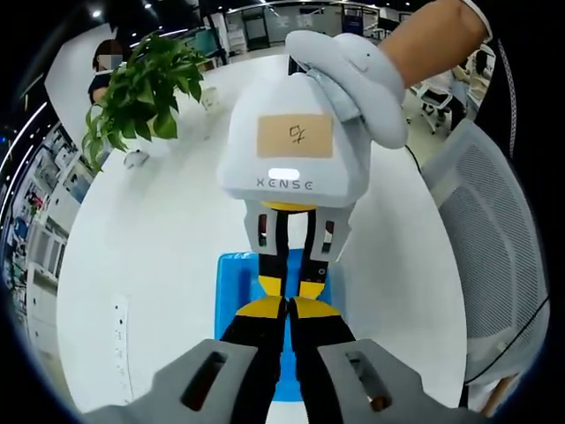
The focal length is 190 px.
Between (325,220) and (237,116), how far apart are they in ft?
0.310

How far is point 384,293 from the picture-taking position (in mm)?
203

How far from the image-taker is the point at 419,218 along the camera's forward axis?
250 mm

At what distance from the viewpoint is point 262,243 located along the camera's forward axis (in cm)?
15.1

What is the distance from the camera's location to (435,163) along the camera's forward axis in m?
0.267

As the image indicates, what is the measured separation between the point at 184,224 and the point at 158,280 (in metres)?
0.112

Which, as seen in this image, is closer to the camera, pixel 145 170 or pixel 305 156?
pixel 305 156

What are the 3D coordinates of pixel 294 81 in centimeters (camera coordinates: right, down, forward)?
(0.3, -4.9, 5.7)

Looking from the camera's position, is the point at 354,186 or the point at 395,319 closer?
the point at 354,186

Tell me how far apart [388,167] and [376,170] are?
0.101 ft

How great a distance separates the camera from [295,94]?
0.186 feet

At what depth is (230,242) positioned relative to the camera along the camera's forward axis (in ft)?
0.888

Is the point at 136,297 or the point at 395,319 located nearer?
the point at 395,319

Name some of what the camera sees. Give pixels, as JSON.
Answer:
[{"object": "mesh chair", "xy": [495, 230]}]

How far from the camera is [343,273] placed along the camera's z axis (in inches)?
8.93

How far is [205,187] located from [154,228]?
137mm

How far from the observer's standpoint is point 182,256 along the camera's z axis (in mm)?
266

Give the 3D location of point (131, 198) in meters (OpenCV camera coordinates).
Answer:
(-0.415, -0.038, 0.369)
